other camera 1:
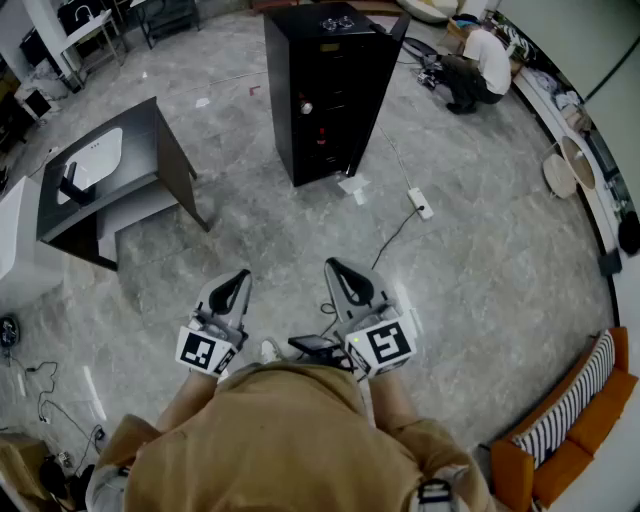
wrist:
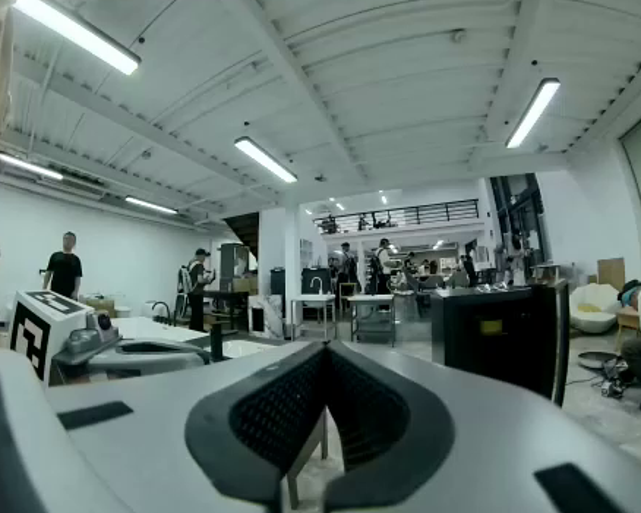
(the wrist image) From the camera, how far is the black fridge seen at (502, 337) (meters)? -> Roughly 0.78 m
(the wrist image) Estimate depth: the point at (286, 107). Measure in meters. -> Roughly 2.06 m
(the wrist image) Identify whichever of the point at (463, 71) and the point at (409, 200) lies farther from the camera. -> The point at (409, 200)
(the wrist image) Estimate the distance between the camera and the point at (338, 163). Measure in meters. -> Roughly 3.33 m
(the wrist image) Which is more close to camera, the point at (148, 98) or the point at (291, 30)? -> The point at (291, 30)
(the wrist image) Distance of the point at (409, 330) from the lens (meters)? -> Roughly 3.72 m
